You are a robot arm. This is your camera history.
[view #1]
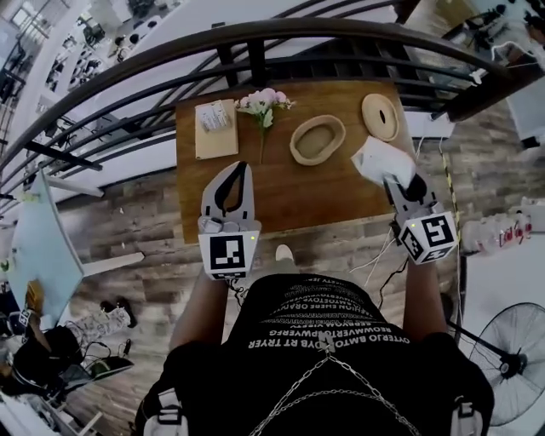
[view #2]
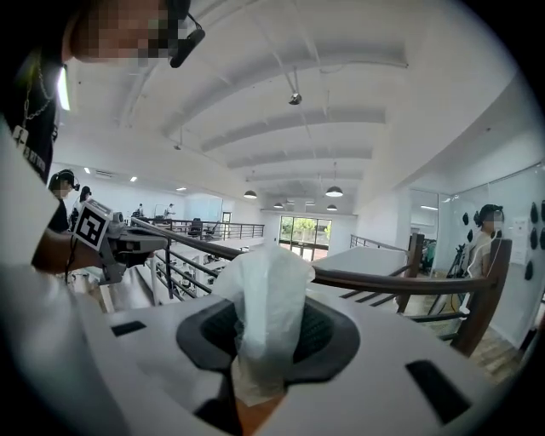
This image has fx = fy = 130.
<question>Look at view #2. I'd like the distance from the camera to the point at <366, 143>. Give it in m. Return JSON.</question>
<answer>{"estimate_m": 2.85}</answer>
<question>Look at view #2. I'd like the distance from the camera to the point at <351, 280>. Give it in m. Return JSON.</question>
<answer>{"estimate_m": 0.52}</answer>
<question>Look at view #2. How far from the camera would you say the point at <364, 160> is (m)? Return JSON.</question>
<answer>{"estimate_m": 3.45}</answer>
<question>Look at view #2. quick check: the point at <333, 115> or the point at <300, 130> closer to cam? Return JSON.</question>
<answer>{"estimate": "point at <333, 115>"}</answer>
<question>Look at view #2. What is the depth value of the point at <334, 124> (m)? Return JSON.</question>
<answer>{"estimate_m": 2.48}</answer>
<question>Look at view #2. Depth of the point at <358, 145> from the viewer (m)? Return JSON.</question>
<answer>{"estimate_m": 3.02}</answer>
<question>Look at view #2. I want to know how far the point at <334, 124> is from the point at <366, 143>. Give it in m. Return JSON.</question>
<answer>{"estimate_m": 1.26}</answer>
